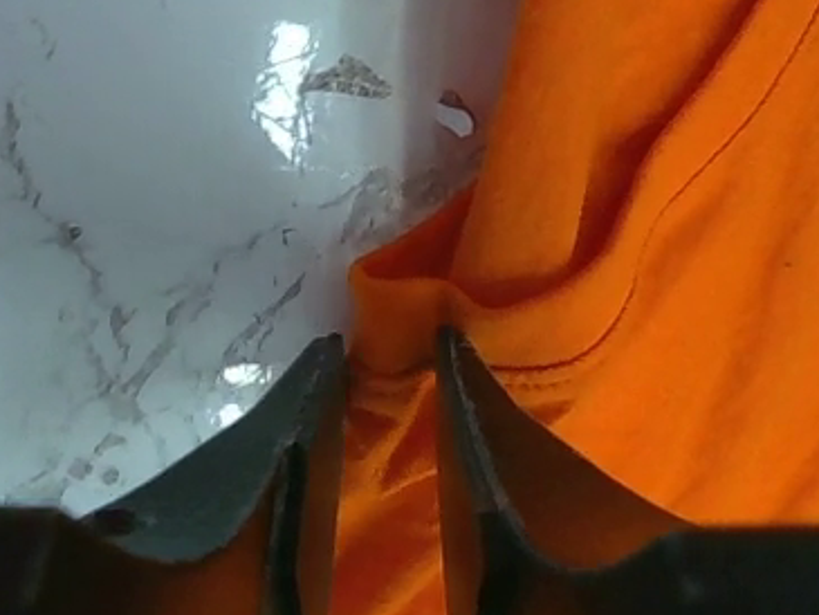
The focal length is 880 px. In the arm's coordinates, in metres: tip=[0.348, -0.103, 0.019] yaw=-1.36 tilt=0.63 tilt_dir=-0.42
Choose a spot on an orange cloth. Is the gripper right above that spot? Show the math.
Orange cloth: pixel (773, 243)
Spot straight below the gripper: (384, 357)
Gap right in the picture ~ 0.091 m
Gap up in the picture ~ 0.004 m
Picture right, in the arm's axes = (cos(yaw), sin(yaw)) = (cos(-1.36), sin(-1.36)) = (0.209, -0.978)
Picture up, in the arm's axes = (-sin(yaw), cos(yaw)) = (0.978, 0.209)
Move = gap right * picture right + gap up * picture up = 0.091 * (0.209, -0.978) + 0.004 * (0.978, 0.209) = (0.023, -0.088) m
Goal = tip + move = (0.348, -0.103) + (0.023, -0.088) = (0.371, -0.191) m
Distance to move = sqrt(0.023**2 + (-0.088)**2) = 0.091 m
Lined up (within 0.02 m)? 0.091 >= 0.02, so no
